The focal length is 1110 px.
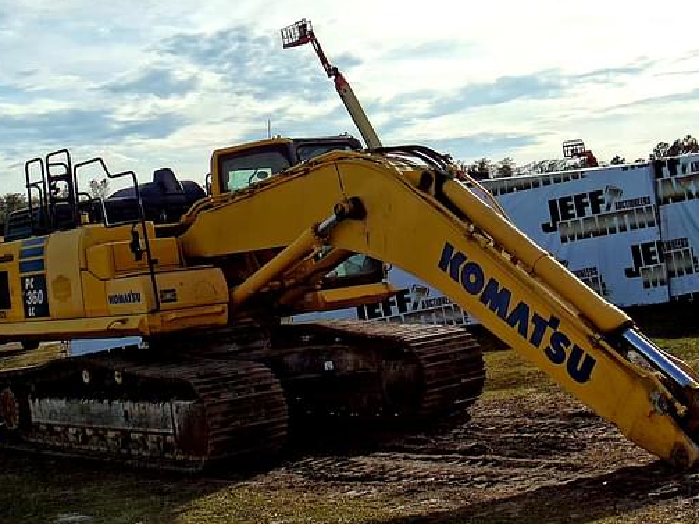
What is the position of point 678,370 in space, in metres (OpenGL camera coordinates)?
(1.95, -0.64, -6.58)

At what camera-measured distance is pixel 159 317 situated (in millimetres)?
9539

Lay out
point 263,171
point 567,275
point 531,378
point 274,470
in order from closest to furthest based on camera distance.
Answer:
point 567,275
point 274,470
point 263,171
point 531,378

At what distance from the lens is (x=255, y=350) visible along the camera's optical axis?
10.3m

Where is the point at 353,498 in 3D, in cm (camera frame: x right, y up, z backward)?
(3, -162, -759)

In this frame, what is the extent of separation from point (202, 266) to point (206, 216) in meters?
0.46

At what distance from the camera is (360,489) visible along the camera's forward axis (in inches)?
309

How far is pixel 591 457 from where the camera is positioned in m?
7.89

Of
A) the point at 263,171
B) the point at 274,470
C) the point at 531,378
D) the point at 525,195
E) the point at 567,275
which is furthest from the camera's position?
the point at 525,195

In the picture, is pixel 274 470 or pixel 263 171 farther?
pixel 263 171

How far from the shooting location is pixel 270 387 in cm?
908

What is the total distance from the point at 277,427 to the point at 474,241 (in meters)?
2.59

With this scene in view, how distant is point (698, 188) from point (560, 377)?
1223 cm

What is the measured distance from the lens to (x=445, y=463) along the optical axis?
27.7ft

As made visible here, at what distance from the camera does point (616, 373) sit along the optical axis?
6.66 m

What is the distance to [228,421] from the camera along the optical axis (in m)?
8.74

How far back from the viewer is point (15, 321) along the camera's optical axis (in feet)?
37.3

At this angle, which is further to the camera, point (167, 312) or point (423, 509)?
point (167, 312)

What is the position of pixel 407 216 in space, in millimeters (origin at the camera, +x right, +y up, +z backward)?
(416, 327, -7899)

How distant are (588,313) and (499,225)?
0.86 meters

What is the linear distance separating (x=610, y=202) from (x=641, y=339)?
42.0 feet

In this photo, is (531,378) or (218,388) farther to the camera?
(531,378)

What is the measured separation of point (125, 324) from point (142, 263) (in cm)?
64
